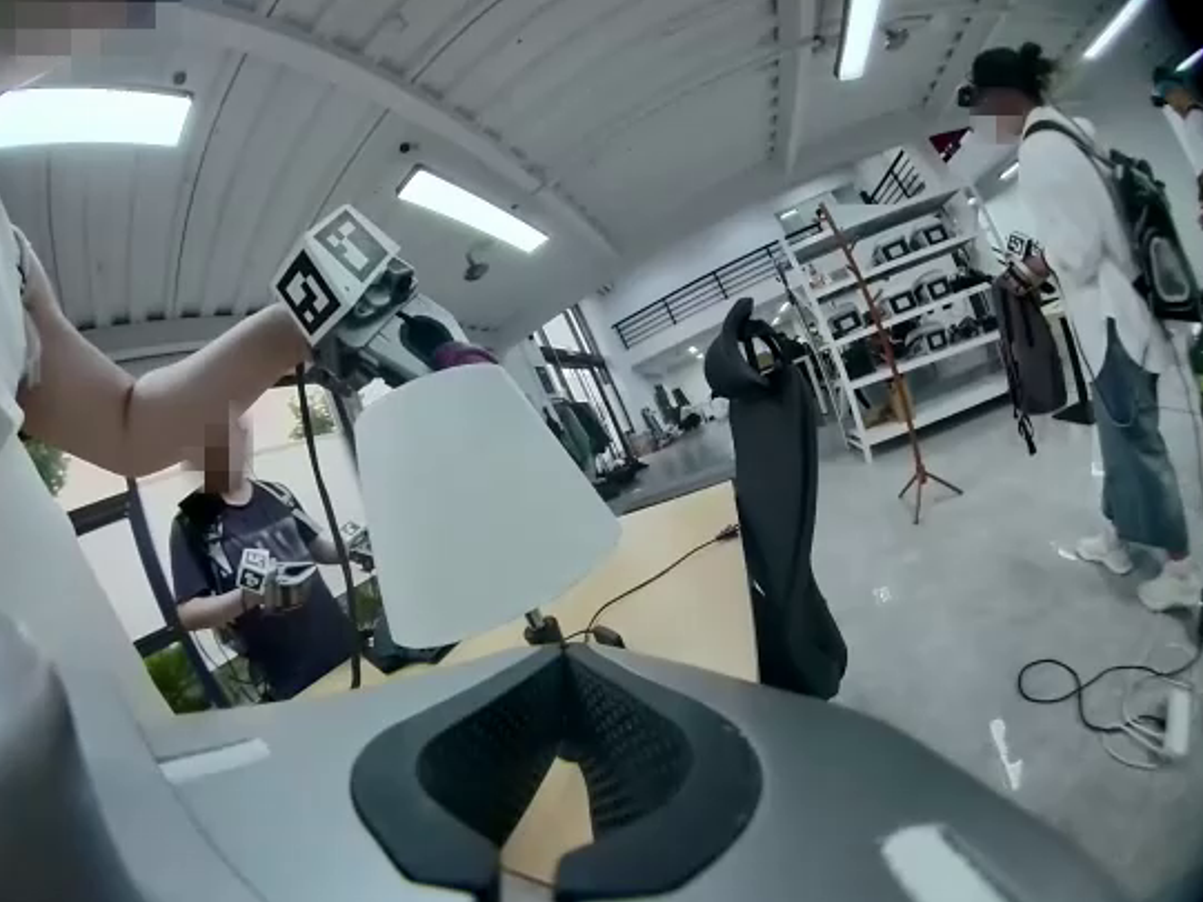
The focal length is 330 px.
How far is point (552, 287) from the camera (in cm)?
352.5
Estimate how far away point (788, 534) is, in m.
0.448
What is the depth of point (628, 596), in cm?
56.9
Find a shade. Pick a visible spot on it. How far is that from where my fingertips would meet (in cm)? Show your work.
Where the fingertips would meet: at (544, 638), depth ≈ 10.7 cm
Shade: at (459, 505), depth ≈ 19.3 cm
Forward = object depth − fingertip depth = 19.3 − 10.7 = 8.6 cm
Right of the fingertips ≈ -5.6 cm
Down from the fingertips ≈ -3.9 cm
Distance = √(forward² + right² + down²) = √(8.6² + (-5.6)² + (-3.9)²) = 11.0 cm
